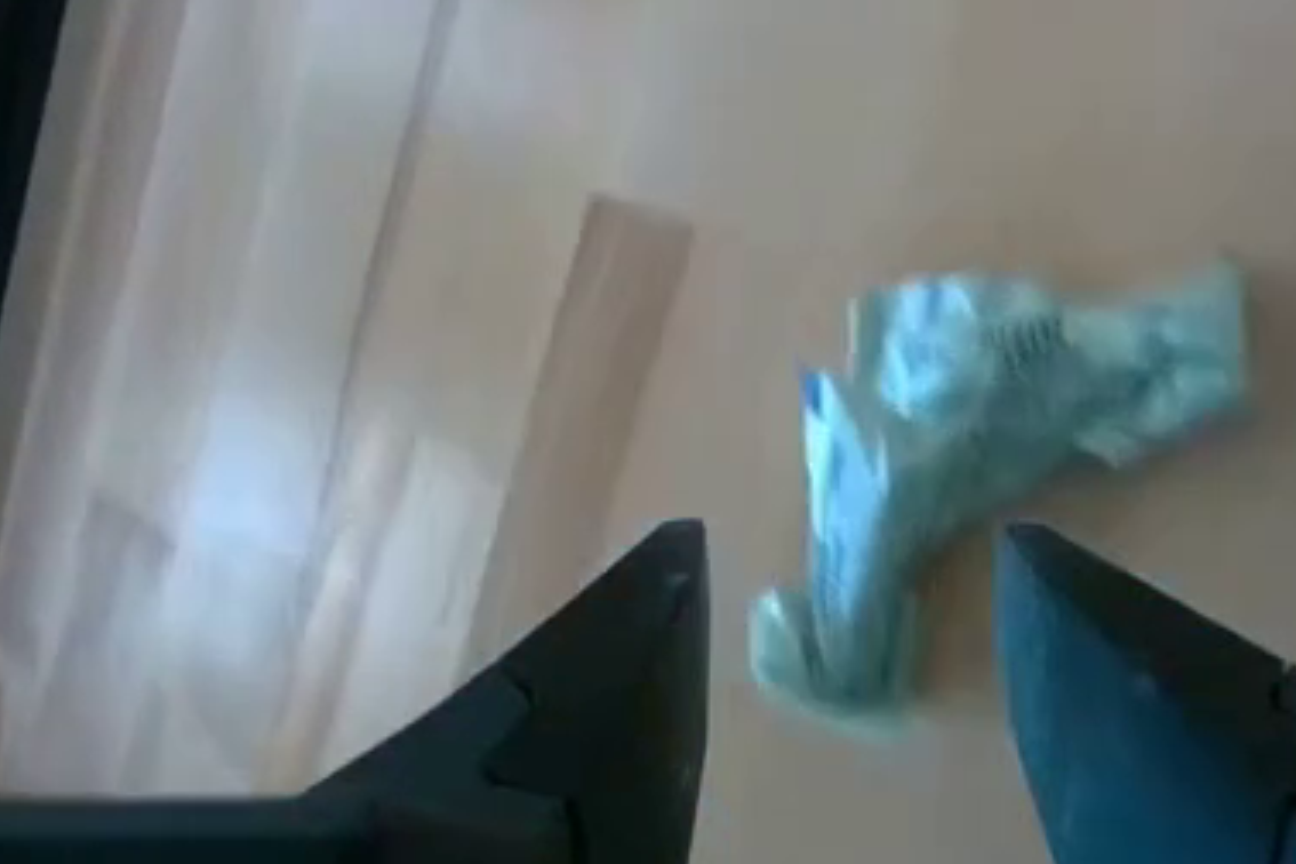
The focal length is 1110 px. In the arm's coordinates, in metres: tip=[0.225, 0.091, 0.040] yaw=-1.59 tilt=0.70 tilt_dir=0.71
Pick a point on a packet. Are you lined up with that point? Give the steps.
Packet: pixel (1002, 423)
Going straight down, the gripper lands at: (997, 563)
Gap right in the picture ~ 0.004 m
Gap up in the picture ~ 0.017 m
Picture right, in the arm's axes = (cos(yaw), sin(yaw)) = (cos(-1.59), sin(-1.59)) = (-0.019, -1.000)
Picture up, in the arm's axes = (-sin(yaw), cos(yaw)) = (1.000, -0.019)
Move = gap right * picture right + gap up * picture up = 0.004 * (-0.019, -1.000) + 0.017 * (1.000, -0.019) = (0.017, -0.004) m
Target = tip + move = (0.225, 0.091) + (0.017, -0.004) = (0.242, 0.087) m
Distance to move = sqrt(0.017**2 + (-0.004)**2) = 0.017 m
Lined up (within 0.02 m)? 0.017 < 0.02, so yes
